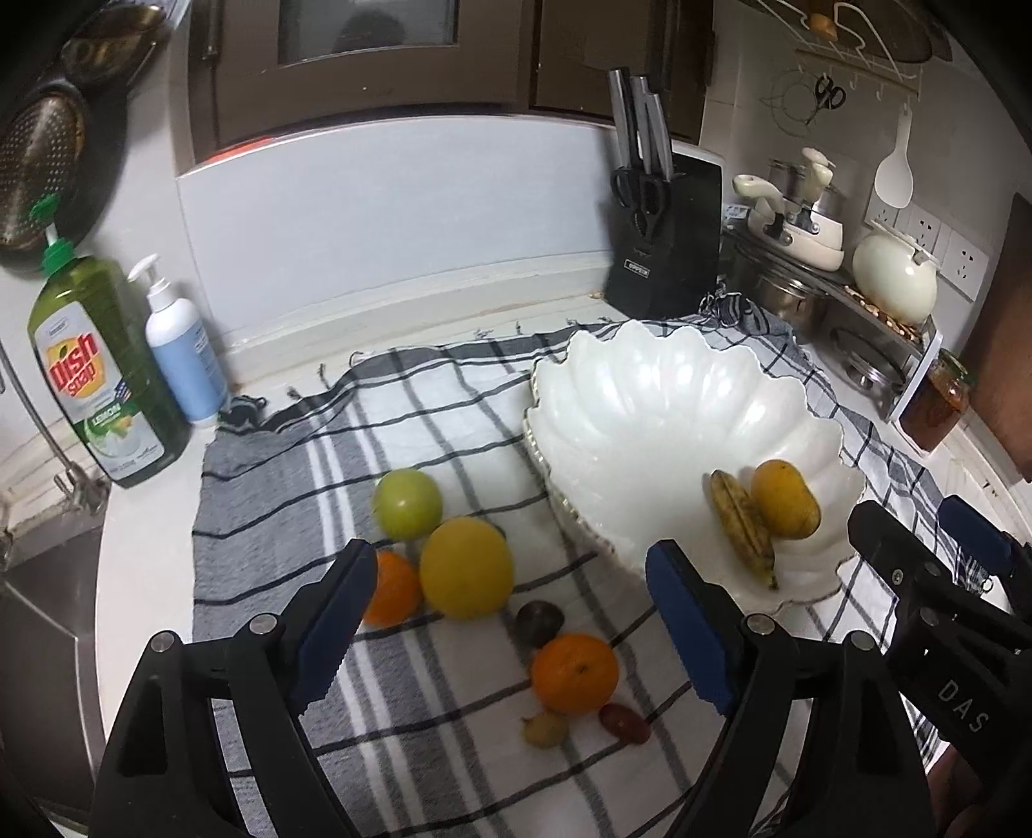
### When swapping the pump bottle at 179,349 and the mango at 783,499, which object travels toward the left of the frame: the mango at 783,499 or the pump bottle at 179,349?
the mango

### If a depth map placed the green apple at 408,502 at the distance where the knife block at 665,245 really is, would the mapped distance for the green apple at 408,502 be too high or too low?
too high

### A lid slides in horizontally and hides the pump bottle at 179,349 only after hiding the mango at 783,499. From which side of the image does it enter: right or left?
right

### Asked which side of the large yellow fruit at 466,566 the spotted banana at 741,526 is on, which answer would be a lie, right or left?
left

